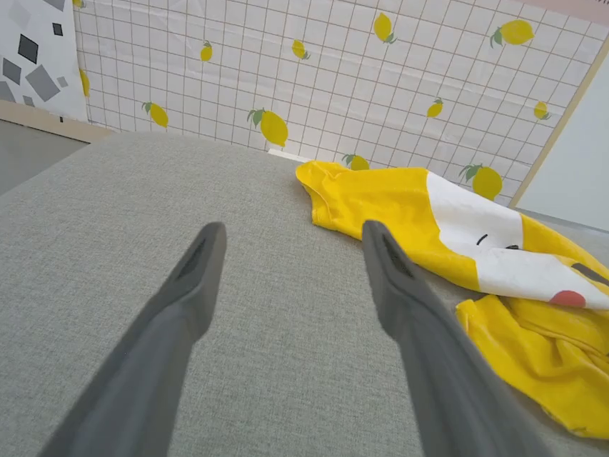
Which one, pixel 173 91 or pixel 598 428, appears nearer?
pixel 598 428

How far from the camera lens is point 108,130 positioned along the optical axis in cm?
98.2

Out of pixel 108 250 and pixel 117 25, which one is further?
pixel 117 25

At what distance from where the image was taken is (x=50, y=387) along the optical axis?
0.582 feet

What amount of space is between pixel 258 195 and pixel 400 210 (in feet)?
0.46

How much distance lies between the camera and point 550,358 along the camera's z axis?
24.2cm

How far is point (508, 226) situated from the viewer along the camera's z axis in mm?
314

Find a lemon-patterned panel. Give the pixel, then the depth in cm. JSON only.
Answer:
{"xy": [325, 56], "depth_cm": 81.2}

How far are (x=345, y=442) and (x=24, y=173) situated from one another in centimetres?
105.4

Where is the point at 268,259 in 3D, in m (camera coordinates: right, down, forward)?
(-0.030, 0.024, 0.281)

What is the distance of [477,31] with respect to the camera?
0.75 metres

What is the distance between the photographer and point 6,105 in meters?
0.98

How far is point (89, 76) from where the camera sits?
901 mm

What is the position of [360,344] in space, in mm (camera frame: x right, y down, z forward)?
(36, 76, 236)

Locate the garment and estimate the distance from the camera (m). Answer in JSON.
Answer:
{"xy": [540, 285], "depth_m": 0.260}

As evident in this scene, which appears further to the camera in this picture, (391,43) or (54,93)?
(54,93)

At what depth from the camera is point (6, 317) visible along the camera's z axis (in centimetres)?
20.2

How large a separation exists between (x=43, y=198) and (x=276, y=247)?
0.728 ft

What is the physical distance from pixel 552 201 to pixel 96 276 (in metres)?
1.26
